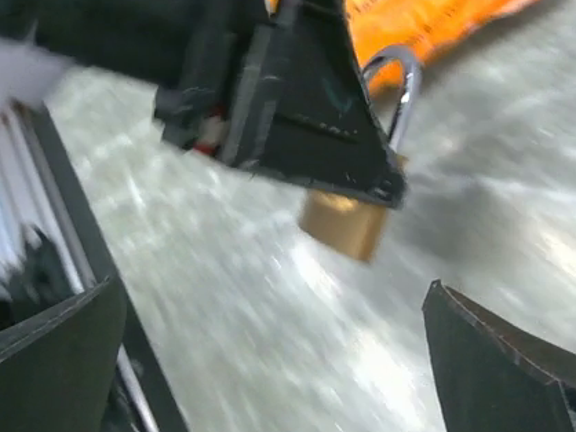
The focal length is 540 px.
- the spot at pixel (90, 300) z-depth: 5.0 inches
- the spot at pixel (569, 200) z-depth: 12.2 inches
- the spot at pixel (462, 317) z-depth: 4.6 inches
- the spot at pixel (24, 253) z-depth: 21.2 inches
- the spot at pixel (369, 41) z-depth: 15.1 inches
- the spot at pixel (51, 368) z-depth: 4.1 inches
